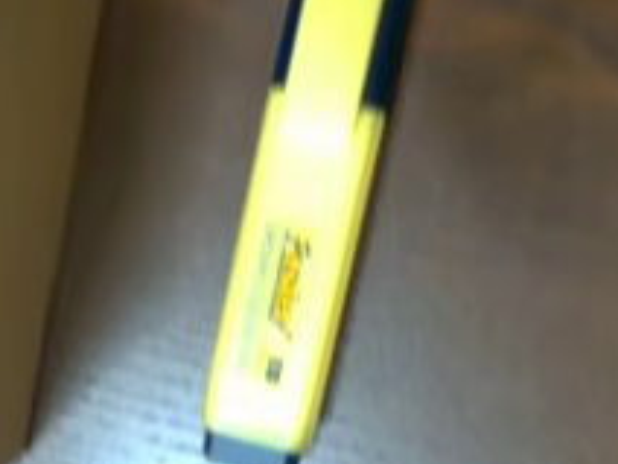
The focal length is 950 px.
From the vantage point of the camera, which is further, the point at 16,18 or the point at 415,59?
the point at 415,59

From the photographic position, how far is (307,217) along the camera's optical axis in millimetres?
199

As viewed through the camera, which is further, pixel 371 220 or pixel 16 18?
pixel 371 220

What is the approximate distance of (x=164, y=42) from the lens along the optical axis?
21.3 centimetres

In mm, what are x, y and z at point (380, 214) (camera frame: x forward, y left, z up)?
(208, -16, 3)

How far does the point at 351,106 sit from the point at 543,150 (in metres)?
0.042

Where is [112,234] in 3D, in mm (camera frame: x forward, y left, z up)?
(220, 45, -1)

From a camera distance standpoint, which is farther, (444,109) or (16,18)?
(444,109)

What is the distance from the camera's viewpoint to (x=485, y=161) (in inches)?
7.98

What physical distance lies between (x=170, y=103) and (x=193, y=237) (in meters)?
0.030

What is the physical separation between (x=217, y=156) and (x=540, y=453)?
0.098 meters

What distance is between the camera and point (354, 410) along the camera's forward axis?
0.213 m

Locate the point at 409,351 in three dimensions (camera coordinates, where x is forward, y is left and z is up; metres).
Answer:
(0.210, -0.023, -0.027)

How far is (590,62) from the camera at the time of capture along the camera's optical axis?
7.76 inches

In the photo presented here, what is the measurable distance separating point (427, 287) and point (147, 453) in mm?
78

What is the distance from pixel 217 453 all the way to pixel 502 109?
0.318ft

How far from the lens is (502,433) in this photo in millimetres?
208

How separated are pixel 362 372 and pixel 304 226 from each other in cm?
3.7

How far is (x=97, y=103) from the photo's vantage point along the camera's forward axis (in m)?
0.217

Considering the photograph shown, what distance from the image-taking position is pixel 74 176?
22.0cm

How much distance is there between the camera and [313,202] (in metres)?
0.199
